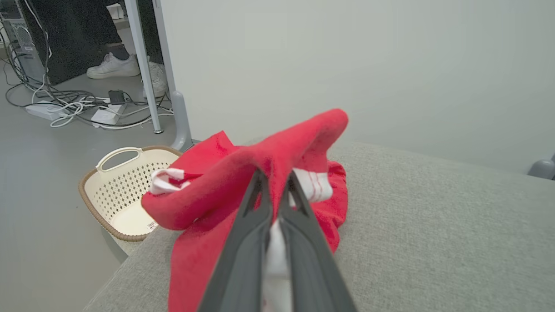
1. Where along the depth axis is the basket at <119, 191>, counting from the camera?
About 0.736 metres.
2. How far away from the viewer does the spot at pixel <75, 128> sit?
About 1.191 metres.
3. Compare the depth of the spot at pixel <29, 92> and the spot at pixel <423, 161>; which is closer to the camera?
The spot at pixel <423, 161>.
4. Quick one: depth of the spot at pixel <145, 117>?
About 1.287 metres.
5. What distance separates the spot at pixel <416, 246> from the camera?
About 0.225 metres.
6. I'm wondering how far the basket at <119, 191> is from the spot at pixel <34, 172>.
About 0.475 metres.
7. How far from the camera would you say the spot at pixel <34, 172> is?
About 0.940 metres.
